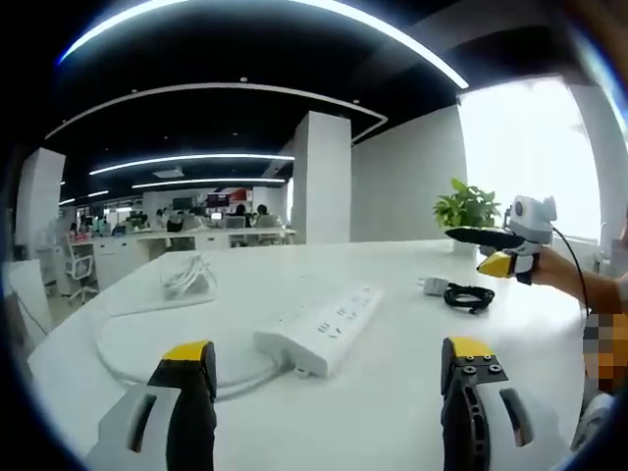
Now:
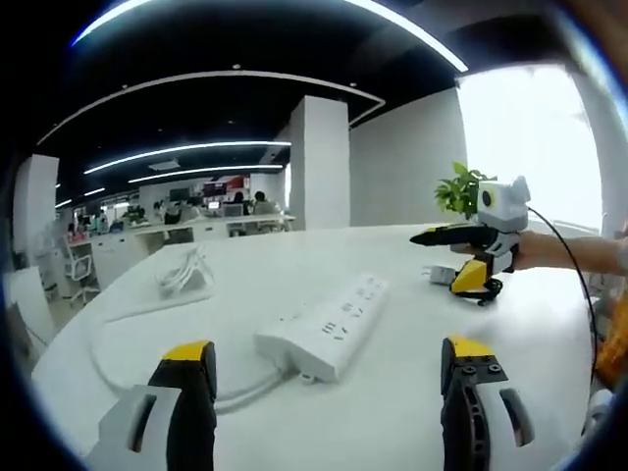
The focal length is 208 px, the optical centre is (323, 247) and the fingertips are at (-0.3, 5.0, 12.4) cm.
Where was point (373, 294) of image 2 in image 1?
[368, 301]
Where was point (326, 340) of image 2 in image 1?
[321, 337]
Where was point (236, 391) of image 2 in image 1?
[238, 379]
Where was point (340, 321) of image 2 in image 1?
[334, 322]
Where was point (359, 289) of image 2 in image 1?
[354, 297]
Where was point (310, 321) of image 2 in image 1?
[306, 321]
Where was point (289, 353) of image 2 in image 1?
[287, 351]
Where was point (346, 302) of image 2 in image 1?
[341, 307]
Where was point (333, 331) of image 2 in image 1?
[327, 330]
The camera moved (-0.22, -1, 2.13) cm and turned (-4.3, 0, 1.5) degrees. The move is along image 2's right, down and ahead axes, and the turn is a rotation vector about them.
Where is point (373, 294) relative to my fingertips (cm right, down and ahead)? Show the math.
Same point in image 1: (368, 301)
Lens distortion: small
Without the rotation = (368, 301) rotated by (4.3, 0, -1.5) degrees = (368, 283)
Shift in y = 283 - 294 = -11 px
Pixels from centre = 283 - 247 = 36 px
Depth = (focal length * move down - pixels from centre * move ahead) / shift = (208 * (-1) - 36 * 2.13) / (-11) = (-208 - 76.68) / (-11) = -284.68 / (-11) = 25.9 cm
Right of the camera ≈ 6.4 cm
Down from the camera ≈ 6.2 cm
From the fingertips = (right, down, depth) - fingertips = (6.4, 6.2, 25.9) - (-0.3, 5.0, 12.4) = (6.7, 1.2, 13.5) cm
Is that point where the fingertips would close? no
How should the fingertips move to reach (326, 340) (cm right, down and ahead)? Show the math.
Same point in image 1: (321, 337)
Lens distortion: small
Without the rotation = (321, 337) rotated by (4.3, 0, -1.5) degrees = (323, 319)
Shift in y = 319 - 340 = -21 px
Pixels from centre = 319 - 247 = 72 px
Depth = (focal length * move down - pixels from centre * move ahead) / shift = (208 * (-1) - 72 * 2.13) / (-21) = (-208 - 153.36) / (-21) = -361.36 / (-21) = 17.2 cm
Right of the camera ≈ 0.2 cm
Down from the camera ≈ 8.2 cm
From the fingertips = (right, down, depth) - fingertips = (0.2, 8.2, 17.2) - (-0.3, 5.0, 12.4) = (0.5, 3.2, 4.8) cm
Is that point where the fingertips would close? no
